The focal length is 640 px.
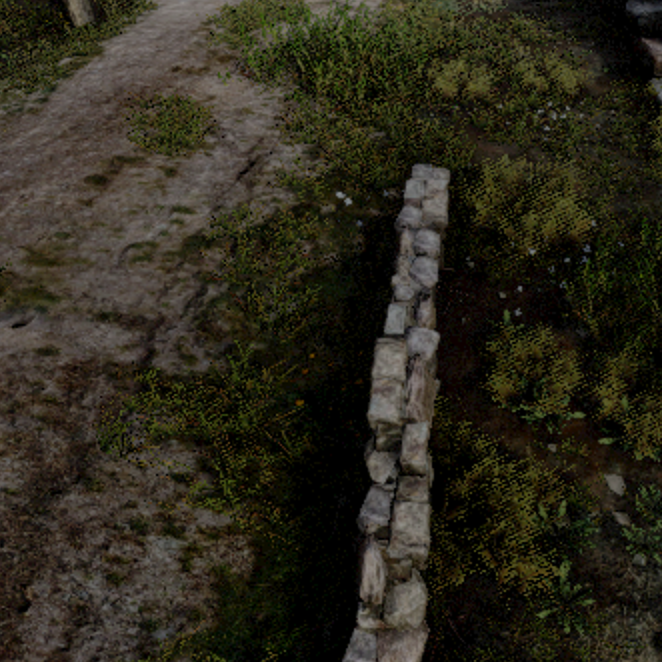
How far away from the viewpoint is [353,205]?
5.19 m

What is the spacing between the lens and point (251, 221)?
4.94 m

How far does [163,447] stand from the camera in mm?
3623

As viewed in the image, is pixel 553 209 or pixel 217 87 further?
pixel 217 87

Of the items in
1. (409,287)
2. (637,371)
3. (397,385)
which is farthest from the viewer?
(637,371)

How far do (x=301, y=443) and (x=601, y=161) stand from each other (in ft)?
13.3

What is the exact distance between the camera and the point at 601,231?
4.87 meters

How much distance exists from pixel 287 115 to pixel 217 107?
0.85 meters

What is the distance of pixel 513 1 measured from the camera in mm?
8990

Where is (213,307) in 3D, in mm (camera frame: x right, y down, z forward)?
(-764, -177, 4346)

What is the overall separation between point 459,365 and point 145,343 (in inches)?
78.5

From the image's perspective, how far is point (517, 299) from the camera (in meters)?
4.43

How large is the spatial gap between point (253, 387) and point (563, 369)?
189 centimetres

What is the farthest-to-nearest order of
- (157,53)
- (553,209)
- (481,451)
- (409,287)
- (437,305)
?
1. (157,53)
2. (553,209)
3. (437,305)
4. (481,451)
5. (409,287)

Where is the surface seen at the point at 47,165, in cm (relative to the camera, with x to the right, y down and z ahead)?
(-251, -151, 588)

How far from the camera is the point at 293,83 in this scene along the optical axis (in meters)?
6.74

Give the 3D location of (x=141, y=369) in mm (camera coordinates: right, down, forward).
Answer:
(-1129, 212, 4018)

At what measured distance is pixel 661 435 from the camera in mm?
3485

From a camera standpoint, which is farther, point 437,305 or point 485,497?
point 437,305

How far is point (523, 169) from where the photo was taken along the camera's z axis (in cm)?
544

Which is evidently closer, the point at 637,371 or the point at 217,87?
the point at 637,371

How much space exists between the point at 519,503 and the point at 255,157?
12.7 feet

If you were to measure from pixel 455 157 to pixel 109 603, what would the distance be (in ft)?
14.6
